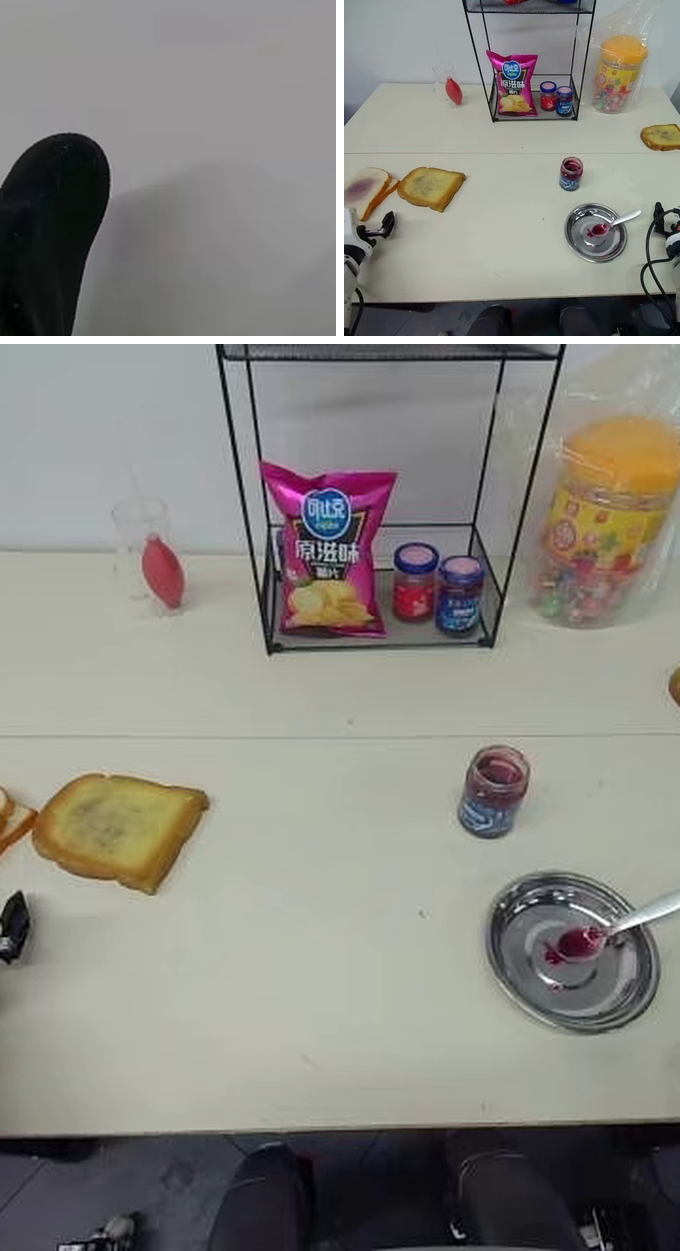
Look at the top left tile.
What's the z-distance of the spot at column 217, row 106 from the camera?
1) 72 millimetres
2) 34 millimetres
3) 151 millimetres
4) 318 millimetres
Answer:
3) 151 millimetres
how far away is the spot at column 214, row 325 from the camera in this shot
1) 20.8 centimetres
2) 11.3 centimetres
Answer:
2) 11.3 centimetres
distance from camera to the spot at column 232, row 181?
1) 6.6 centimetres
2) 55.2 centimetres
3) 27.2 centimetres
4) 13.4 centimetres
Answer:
4) 13.4 centimetres
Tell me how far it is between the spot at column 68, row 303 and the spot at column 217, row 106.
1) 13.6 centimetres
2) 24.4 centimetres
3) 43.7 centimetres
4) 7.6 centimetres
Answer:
4) 7.6 centimetres
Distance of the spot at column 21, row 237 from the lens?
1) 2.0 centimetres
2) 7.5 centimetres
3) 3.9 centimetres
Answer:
2) 7.5 centimetres
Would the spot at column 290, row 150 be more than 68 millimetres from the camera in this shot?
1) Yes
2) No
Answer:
1) Yes
